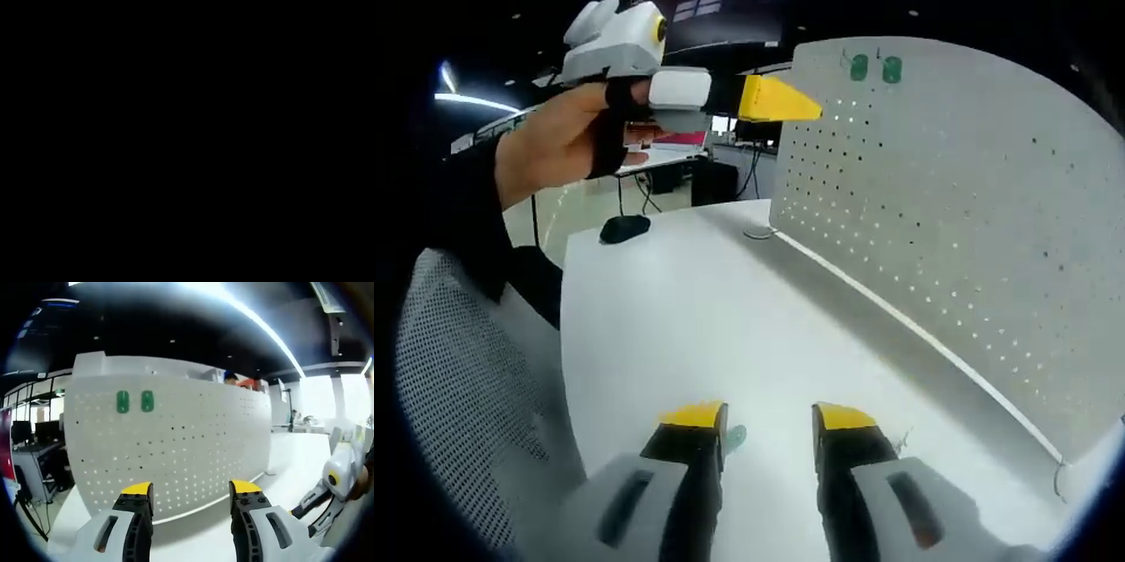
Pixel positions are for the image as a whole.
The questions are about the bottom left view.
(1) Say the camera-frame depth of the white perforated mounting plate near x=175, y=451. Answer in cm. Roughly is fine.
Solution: 27 cm
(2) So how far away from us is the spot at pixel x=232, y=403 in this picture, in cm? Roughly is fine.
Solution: 35 cm
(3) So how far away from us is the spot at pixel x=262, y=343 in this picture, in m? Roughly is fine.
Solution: 2.18 m
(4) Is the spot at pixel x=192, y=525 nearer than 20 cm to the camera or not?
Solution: no
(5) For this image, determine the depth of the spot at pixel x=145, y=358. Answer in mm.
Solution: 2444 mm
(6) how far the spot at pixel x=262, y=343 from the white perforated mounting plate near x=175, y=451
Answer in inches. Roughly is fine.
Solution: 133 in
